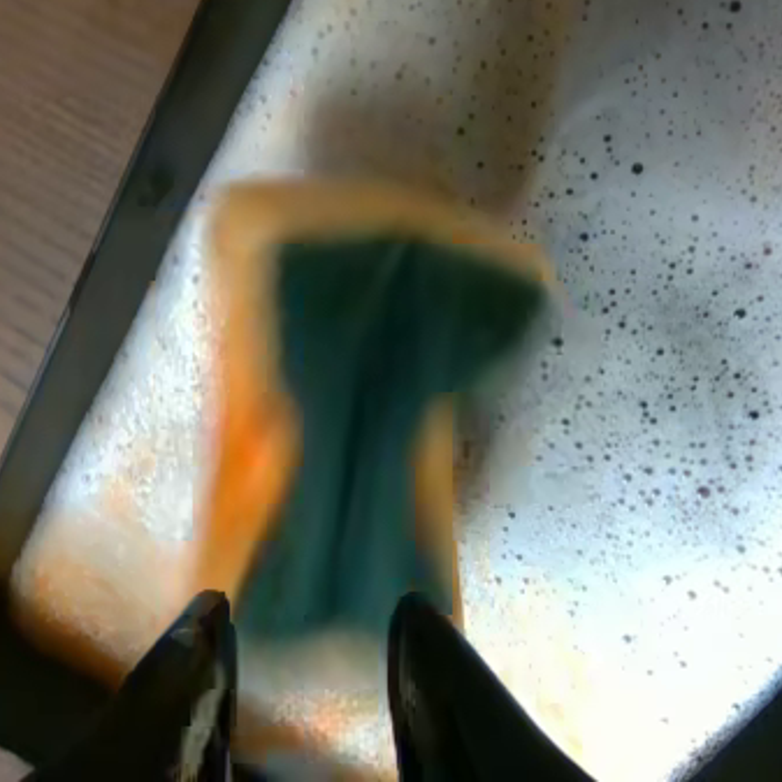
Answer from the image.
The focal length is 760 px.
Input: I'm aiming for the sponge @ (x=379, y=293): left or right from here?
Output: right
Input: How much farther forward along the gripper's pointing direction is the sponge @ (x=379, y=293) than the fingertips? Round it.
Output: 7 cm
